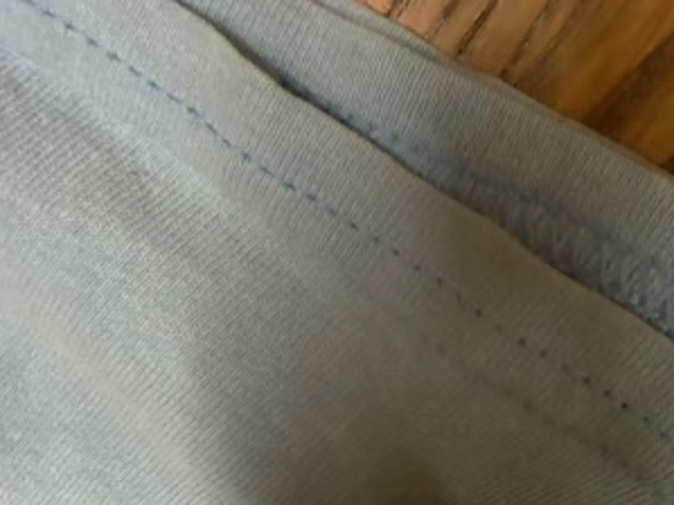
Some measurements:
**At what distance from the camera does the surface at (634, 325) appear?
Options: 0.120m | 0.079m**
0.079m

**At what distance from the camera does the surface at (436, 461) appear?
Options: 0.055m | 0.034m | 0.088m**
0.088m

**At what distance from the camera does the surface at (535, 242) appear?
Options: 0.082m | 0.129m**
0.082m

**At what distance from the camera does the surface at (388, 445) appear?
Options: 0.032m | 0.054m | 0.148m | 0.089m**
0.089m

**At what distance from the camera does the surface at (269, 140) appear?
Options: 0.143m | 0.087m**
0.087m

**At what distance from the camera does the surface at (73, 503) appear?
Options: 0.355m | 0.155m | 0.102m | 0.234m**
0.102m

